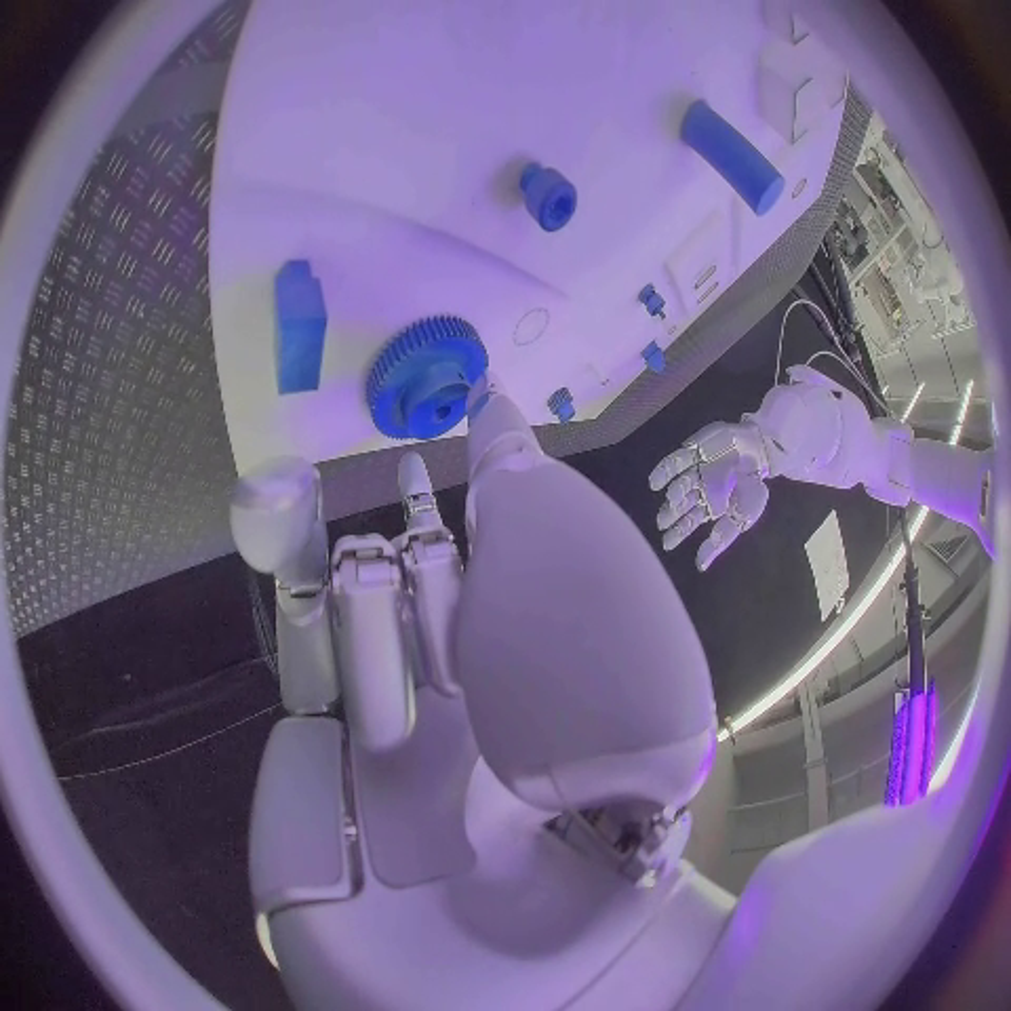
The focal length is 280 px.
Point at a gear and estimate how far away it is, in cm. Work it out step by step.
Position in the image: (430, 378)
Edge pixels: (377, 428), (474, 331)
Size in the image = sqrt((474 - 377)**2 + (428 - 331)**2) = 137 px
Physical size ~ 5.7 cm
Distance from the camera = focal length * physical size / size in the image = 280 * 5.7 / 137 = 11.6 cm
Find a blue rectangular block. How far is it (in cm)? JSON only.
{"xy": [302, 321], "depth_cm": 5.3}
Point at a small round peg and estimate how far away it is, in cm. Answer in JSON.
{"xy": [548, 194], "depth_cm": 5.7}
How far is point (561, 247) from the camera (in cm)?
9.4
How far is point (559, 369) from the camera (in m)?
0.21
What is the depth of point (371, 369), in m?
0.11
